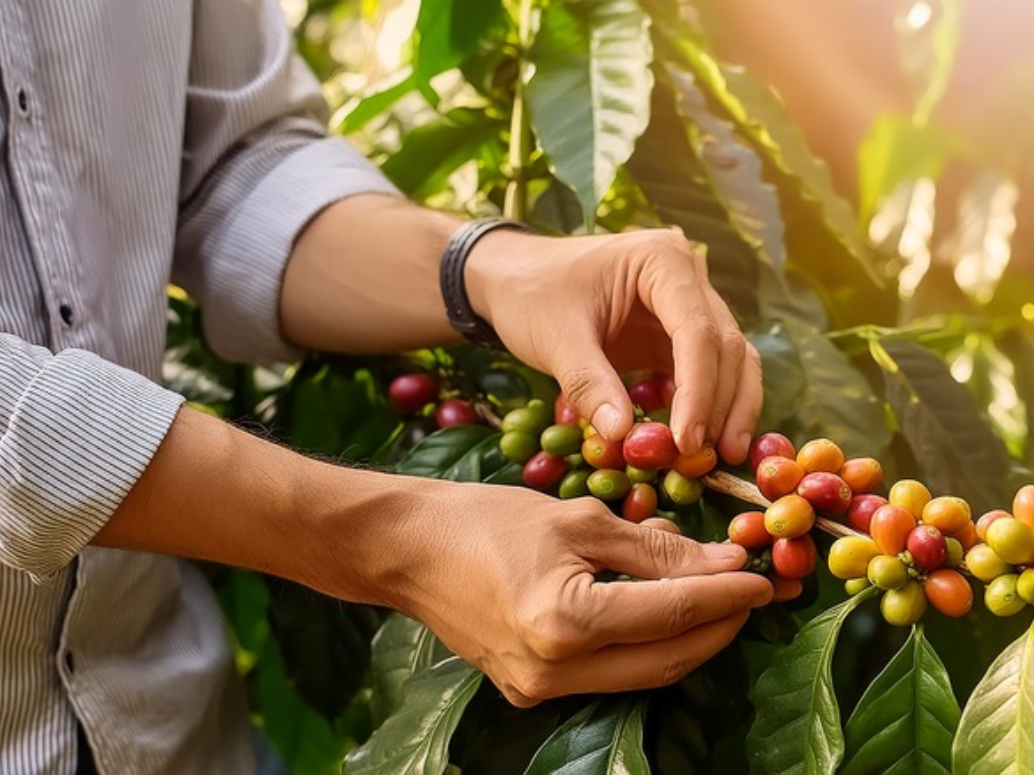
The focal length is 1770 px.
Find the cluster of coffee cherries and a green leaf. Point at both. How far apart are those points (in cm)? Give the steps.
Cluster of coffee cherries: pixel (604, 459), depth: about 80.6 cm
Green leaf: pixel (942, 425), depth: about 90.9 cm
Offset in the image plane: about 17.0 cm
Depth offset = 90.9 - 80.6 = 10.3 cm
Distance = sqrt(offset in the image plane^2 + depth offset^2) = sqrt(17.0^2 + 10.3^2) = 19.9 cm
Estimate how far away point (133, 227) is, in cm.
96.7
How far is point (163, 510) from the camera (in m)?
0.78
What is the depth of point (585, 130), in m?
0.91
